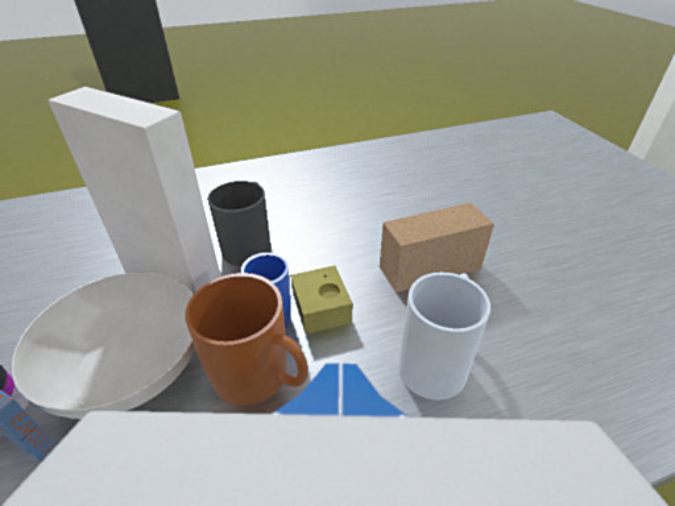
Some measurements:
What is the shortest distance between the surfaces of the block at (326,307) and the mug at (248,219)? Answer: around 7.6 centimeters
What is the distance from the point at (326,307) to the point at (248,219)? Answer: around 15.1 centimeters
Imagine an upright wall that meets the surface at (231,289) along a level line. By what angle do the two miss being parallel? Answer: around 0 degrees
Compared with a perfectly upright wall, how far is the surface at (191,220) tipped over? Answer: around 0 degrees
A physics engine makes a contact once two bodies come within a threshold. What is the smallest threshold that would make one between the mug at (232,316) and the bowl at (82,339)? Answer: around 0.6 centimeters
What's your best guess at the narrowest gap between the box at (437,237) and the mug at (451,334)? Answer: around 6.4 centimeters
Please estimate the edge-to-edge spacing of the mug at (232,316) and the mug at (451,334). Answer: around 9.5 centimeters
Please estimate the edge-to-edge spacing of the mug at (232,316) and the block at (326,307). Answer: around 3.3 centimeters
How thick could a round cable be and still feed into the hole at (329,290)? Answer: around 2.5 centimeters
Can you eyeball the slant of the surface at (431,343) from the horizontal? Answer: around 90 degrees
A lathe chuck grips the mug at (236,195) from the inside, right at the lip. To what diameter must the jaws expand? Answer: around 6.6 centimeters
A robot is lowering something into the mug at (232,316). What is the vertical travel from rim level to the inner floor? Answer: around 9.9 centimeters
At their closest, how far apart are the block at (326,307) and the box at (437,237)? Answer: around 6.5 centimeters
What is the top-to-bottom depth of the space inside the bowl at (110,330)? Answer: around 5.1 centimeters
